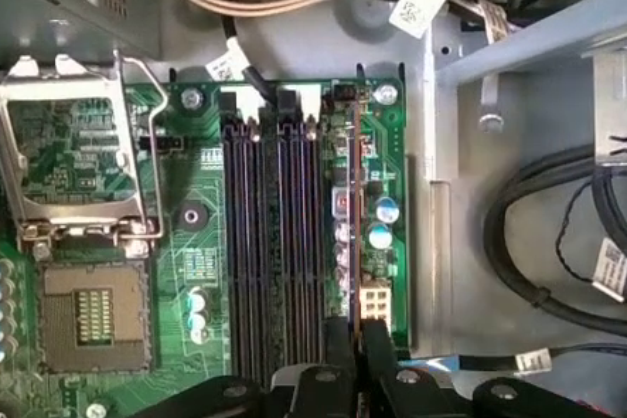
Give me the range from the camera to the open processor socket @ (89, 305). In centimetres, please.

roughly 20.7 centimetres

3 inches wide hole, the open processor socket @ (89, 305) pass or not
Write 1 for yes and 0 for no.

1

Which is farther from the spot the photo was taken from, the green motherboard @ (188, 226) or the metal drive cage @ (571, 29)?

the green motherboard

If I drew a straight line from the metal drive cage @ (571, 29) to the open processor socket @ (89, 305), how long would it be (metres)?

roughly 0.185 metres

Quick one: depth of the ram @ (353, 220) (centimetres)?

roughly 20.3 centimetres

